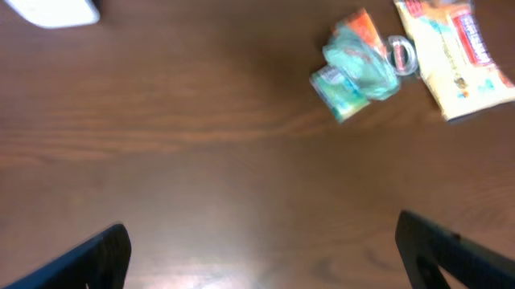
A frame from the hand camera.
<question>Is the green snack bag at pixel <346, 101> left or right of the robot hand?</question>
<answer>right</answer>
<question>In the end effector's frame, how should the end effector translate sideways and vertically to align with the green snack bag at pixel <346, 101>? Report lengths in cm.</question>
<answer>right by 13.3 centimeters, then down by 3.2 centimeters</answer>
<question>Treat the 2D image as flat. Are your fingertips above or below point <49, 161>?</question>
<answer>below</answer>
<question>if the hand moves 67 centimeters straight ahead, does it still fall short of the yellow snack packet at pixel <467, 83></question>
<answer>no</answer>
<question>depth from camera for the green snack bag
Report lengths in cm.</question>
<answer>38.5 centimeters</answer>
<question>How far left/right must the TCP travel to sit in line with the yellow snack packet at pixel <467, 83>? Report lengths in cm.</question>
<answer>right by 30.3 centimeters</answer>
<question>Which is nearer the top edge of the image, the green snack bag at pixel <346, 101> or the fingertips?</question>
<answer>the green snack bag at pixel <346, 101></answer>
